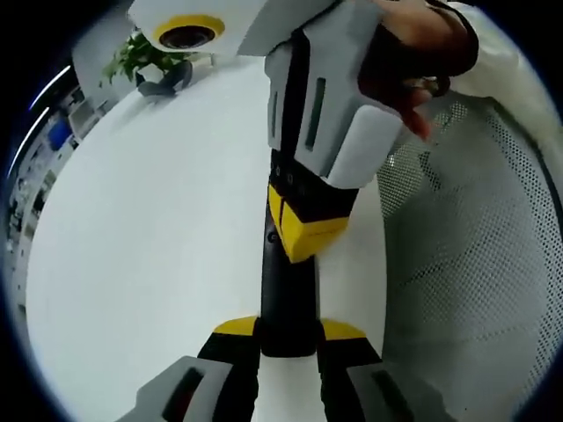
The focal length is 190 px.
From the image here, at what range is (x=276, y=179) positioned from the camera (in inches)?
4.13

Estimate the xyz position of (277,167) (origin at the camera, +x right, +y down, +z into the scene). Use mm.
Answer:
(-7, -33, 101)

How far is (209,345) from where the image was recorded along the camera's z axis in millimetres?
71

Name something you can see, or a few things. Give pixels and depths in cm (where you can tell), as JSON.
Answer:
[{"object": "white mesh chair", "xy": [466, 265]}, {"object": "white table", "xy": [149, 228], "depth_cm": 15.8}, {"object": "slim black remote", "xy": [283, 290], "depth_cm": 12.5}, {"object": "potted plant", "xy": [140, 54]}]

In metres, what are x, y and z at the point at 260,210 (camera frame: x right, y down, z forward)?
(-0.027, -0.014, 0.168)

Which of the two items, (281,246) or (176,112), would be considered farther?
(176,112)

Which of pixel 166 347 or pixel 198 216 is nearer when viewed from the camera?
pixel 166 347

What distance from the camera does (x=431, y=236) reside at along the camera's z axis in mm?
147

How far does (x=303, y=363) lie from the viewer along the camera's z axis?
11.1 cm

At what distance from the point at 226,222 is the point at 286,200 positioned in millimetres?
88

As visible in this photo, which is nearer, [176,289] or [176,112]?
[176,289]

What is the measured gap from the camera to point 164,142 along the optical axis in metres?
0.224

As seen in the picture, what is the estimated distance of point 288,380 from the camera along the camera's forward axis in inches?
4.10

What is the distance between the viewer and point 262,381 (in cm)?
10.3

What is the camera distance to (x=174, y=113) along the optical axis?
0.271 m

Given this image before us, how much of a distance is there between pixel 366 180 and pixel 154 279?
0.604 feet

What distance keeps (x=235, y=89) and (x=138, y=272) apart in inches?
14.83

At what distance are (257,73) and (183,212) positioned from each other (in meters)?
0.425
